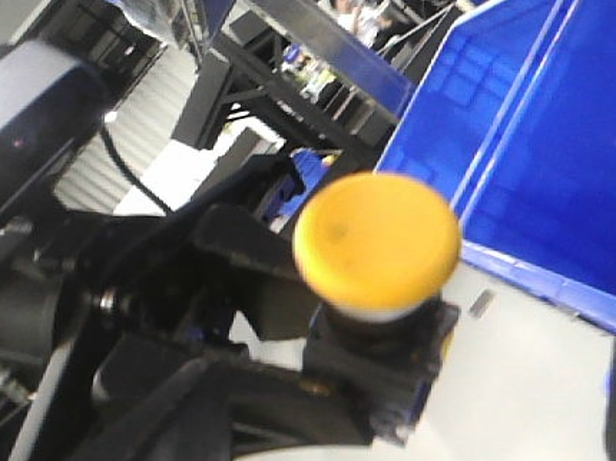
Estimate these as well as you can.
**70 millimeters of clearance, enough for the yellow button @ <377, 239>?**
yes

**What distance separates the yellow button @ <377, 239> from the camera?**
It's 157 millimeters away.

